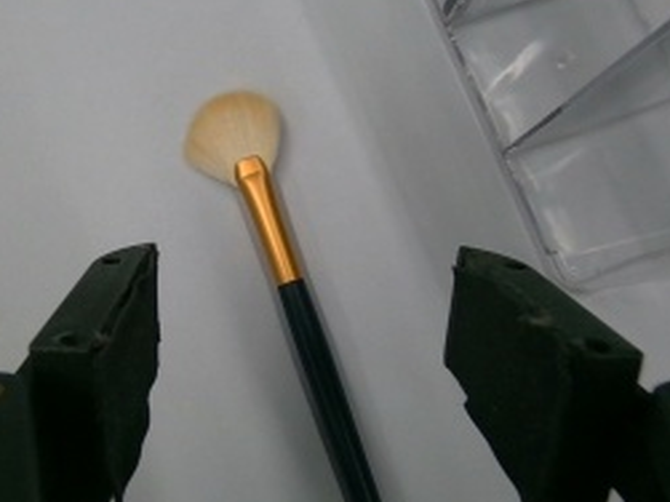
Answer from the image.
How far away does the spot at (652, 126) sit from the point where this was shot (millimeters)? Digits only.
177
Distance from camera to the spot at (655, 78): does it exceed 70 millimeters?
Yep.
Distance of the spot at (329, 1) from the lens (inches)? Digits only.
6.8
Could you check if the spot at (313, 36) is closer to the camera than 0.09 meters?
Nope.
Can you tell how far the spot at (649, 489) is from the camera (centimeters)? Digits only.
6.8
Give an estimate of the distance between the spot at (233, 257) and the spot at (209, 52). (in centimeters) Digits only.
6.1
